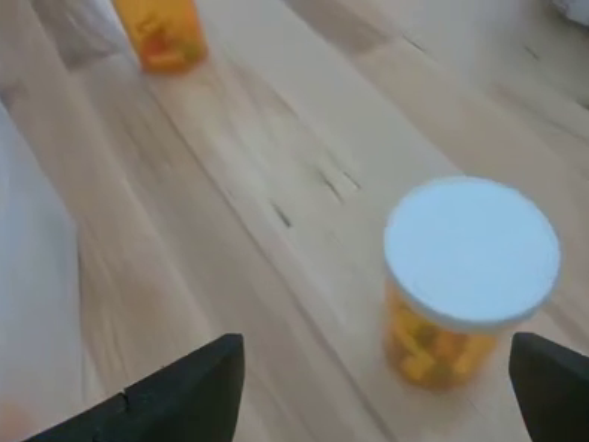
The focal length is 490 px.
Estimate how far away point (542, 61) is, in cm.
25.8
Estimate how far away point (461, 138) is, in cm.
23.2
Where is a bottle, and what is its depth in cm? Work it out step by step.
Location: (468, 274)
Edges: (387, 284), (557, 282)
Apparent size = √((557 - 387)² + (284 - 282)²) = 170 px
Actual size ≈ 4.2 cm
Depth = focal length × actual size / apparent size = 490 × 4.2 / 170 = 12.1 cm
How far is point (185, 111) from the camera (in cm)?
25.0
